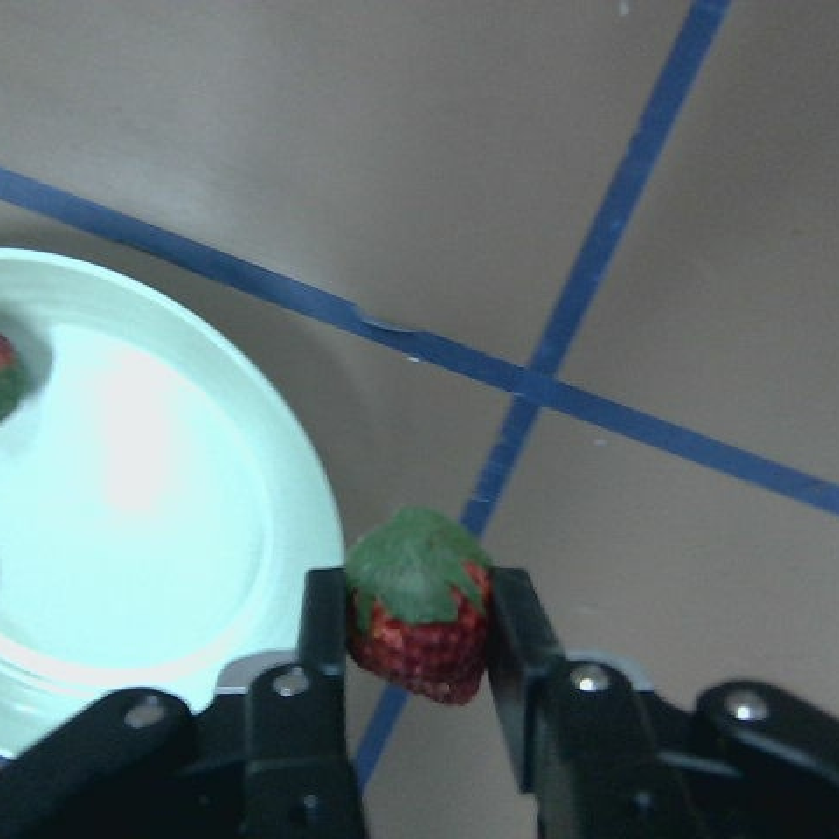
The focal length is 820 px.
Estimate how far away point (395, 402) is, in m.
0.274
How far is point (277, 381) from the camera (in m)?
0.275
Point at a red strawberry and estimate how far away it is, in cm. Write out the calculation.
Position in the image: (418, 572)
Opposite edges: (417, 509), (417, 693)
Size in pixels = 693 - 509 = 184 px
Physical size ≈ 3.2 cm
Distance from the camera = focal length × physical size / size in pixels = 820 × 3.2 / 184 = 14.3 cm
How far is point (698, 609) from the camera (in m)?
0.294
